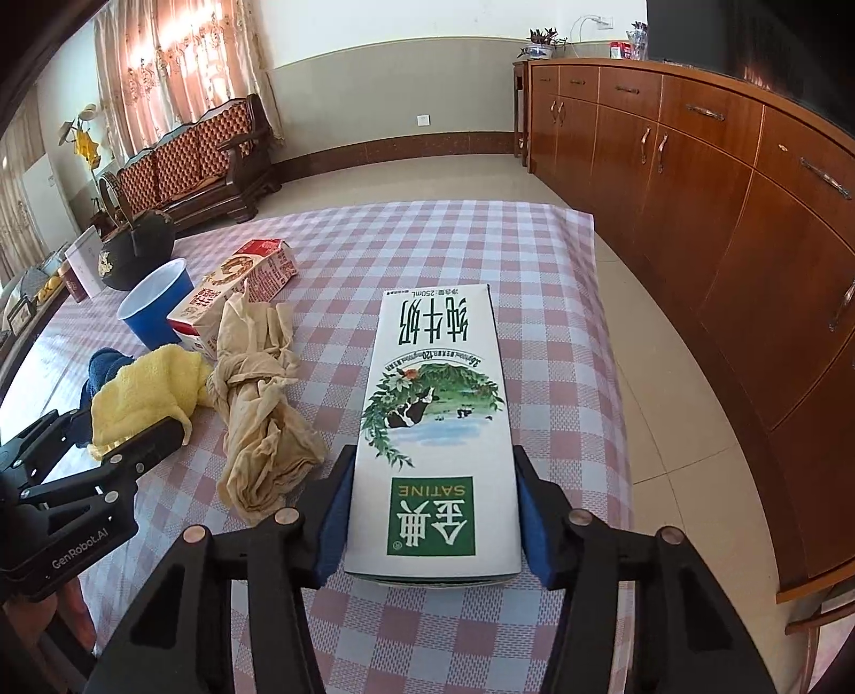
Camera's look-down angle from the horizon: 46°
